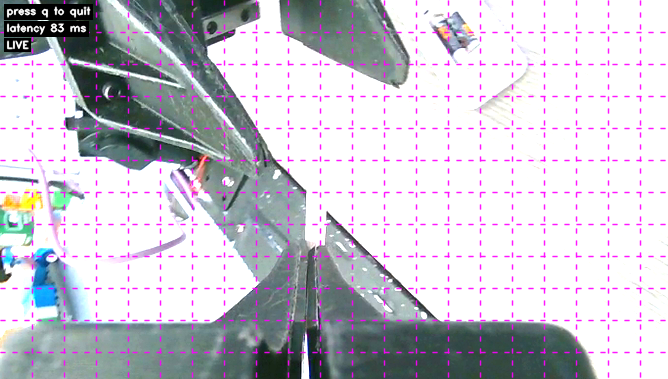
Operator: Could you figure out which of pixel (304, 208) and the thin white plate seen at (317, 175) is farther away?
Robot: pixel (304, 208)
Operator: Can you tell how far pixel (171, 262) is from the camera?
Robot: approximately 0.523 m
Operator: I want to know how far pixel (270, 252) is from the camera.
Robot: approximately 0.413 m
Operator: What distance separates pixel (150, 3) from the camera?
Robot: approximately 0.122 m
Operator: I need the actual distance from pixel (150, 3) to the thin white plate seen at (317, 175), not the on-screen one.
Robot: approximately 0.072 m
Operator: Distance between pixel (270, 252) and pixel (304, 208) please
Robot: approximately 0.061 m
